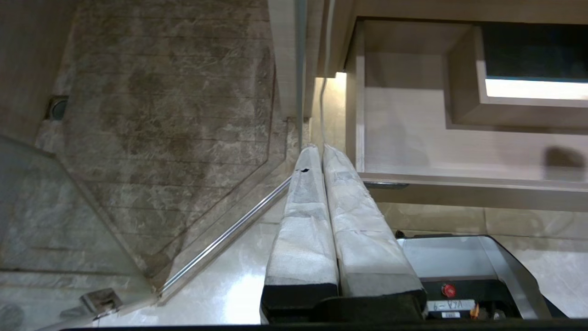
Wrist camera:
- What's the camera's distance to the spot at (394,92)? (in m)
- It's roughly 0.731 m from the lens.
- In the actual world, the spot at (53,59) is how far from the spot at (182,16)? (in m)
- 0.466 m or so.
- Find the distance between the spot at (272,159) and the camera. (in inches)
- Looks like 37.4 in.
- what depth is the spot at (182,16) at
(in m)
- It's about 1.106 m away.
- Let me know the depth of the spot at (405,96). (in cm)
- Looks like 72.7 cm.
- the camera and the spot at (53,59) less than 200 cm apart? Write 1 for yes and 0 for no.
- 1
